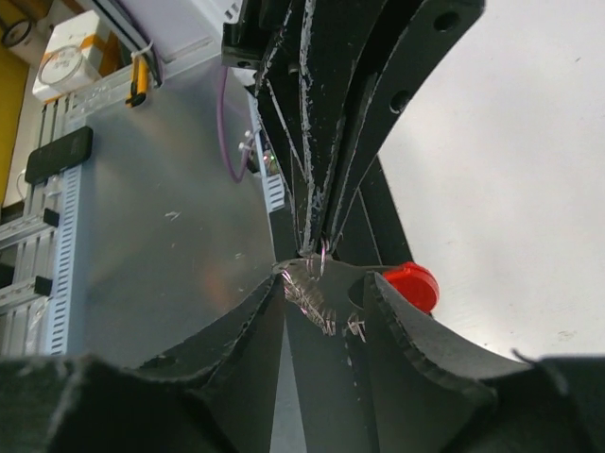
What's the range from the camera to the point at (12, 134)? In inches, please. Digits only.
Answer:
91
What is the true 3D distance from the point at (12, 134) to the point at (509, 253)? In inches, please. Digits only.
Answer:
105
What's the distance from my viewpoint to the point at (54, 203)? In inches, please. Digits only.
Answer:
29
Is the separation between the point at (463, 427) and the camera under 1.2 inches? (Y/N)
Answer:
N
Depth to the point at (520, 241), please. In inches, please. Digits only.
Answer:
17
